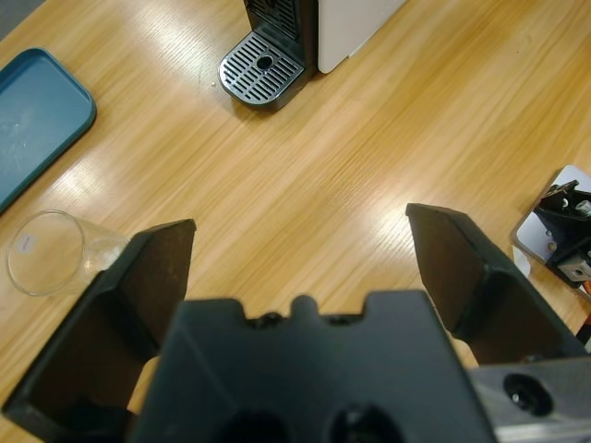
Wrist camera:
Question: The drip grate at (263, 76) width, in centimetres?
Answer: 7.4

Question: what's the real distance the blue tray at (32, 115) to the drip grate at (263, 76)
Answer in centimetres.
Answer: 29.9

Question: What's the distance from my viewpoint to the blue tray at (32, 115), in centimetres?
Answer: 33.4

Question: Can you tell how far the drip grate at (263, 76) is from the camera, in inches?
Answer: 12.0

